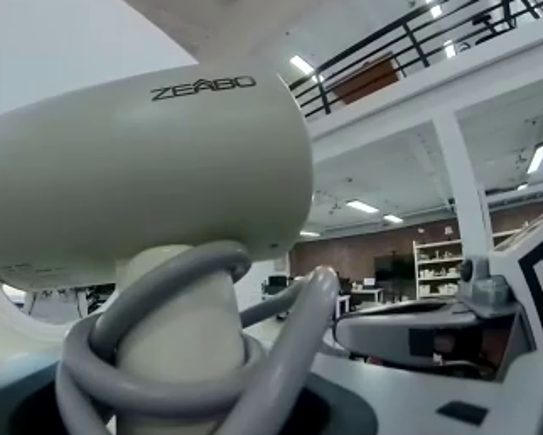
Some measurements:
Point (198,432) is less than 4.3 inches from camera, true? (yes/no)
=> Yes.
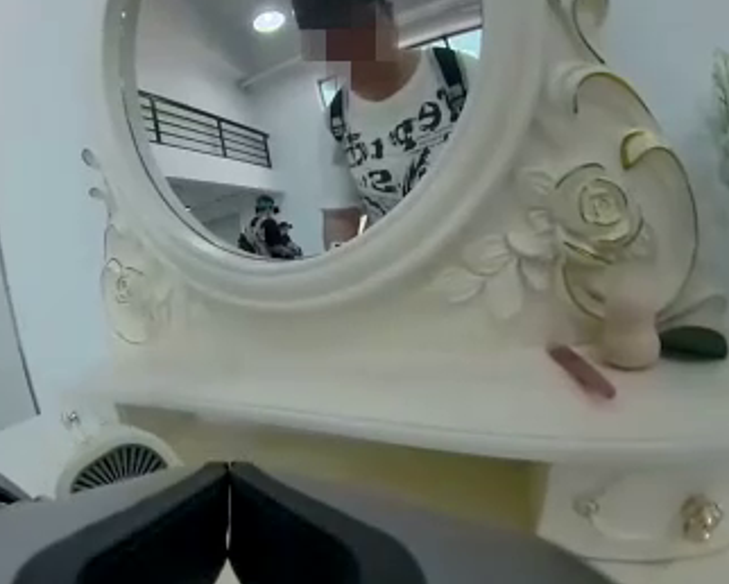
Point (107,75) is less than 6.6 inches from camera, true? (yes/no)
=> No.
